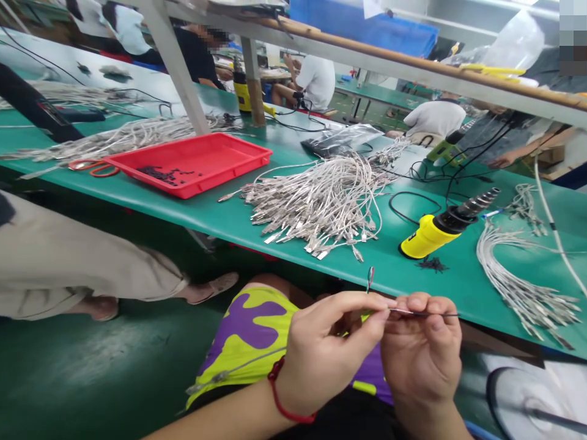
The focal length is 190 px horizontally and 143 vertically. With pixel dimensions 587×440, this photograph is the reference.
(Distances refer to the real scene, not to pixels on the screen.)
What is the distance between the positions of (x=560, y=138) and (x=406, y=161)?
12.337 ft

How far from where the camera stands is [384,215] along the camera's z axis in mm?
581

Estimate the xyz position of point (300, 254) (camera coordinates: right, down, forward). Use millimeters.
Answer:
(22, 111, 475)

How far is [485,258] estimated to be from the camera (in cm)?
45.5

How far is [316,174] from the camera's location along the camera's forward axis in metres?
0.571

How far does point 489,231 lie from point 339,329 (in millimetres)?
734

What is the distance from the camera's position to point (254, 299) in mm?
554

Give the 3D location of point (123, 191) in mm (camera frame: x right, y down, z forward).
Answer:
(-436, -102, 642)

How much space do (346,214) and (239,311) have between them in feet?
1.403

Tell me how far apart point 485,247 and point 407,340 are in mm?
565

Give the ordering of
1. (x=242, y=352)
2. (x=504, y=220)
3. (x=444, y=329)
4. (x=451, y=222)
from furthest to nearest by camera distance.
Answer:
(x=504, y=220)
(x=242, y=352)
(x=451, y=222)
(x=444, y=329)

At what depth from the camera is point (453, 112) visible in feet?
4.152

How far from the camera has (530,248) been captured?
49.4 centimetres

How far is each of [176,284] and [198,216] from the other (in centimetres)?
52.0

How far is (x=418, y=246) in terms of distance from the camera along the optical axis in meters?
0.410

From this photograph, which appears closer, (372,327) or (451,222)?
(372,327)

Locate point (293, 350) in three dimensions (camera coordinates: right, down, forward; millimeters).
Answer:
(2, 146, 167)

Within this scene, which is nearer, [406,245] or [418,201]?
[406,245]

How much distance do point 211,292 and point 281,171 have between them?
86.4 centimetres

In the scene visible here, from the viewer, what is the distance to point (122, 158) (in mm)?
632

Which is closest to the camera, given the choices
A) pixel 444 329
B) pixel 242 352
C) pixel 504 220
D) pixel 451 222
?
pixel 444 329

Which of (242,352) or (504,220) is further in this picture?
(504,220)

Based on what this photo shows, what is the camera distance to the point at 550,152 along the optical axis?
7.308 feet
